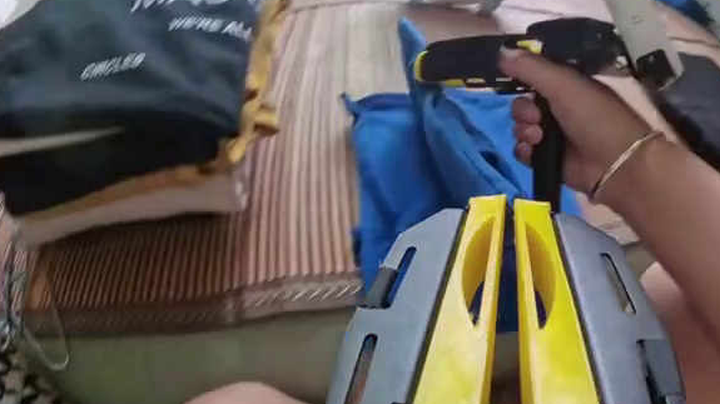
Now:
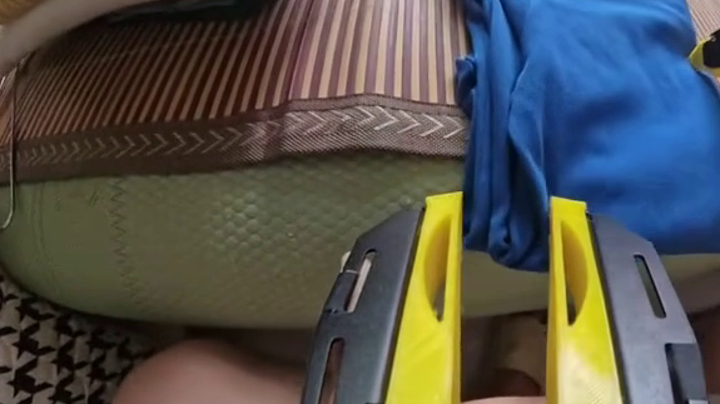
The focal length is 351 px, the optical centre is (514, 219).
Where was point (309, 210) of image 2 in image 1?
[267, 351]
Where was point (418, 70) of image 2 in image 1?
[325, 247]
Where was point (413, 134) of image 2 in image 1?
[319, 298]
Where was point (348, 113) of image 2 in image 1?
[279, 290]
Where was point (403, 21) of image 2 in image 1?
[307, 214]
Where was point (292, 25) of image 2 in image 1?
[237, 226]
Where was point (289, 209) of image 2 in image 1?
[255, 351]
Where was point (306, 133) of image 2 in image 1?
[257, 305]
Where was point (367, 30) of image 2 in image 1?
[285, 226]
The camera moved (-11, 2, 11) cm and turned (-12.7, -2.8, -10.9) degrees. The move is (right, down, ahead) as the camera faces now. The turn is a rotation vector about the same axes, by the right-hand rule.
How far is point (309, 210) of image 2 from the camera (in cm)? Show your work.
Match in image 1: (267, 351)
Lens distortion: too large to triangulate
Depth by eye ≈ 17.5 cm
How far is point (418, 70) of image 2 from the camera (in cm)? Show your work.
Match in image 1: (325, 247)
Lens distortion: too large to triangulate
Depth by eye ≈ 20.3 cm
